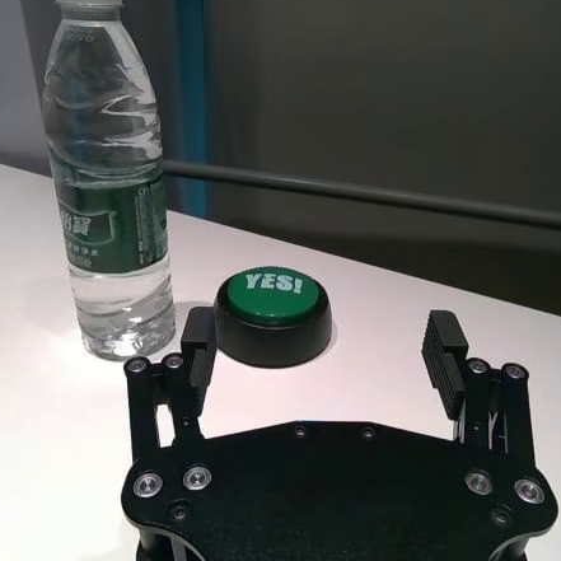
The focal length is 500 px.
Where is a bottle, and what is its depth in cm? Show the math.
Pixel: (99, 106)
Endpoints: (51, 165), (161, 149)
Span in the image = sqrt((161 - 51)^2 + (165 - 149)^2) = 111 px
Real span: about 5.5 cm
Distance = focal length * real span / span in the image = 500 * 5.5 / 111 = 24.8 cm
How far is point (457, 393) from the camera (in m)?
0.139
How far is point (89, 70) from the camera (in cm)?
23.6
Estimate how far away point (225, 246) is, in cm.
47.6
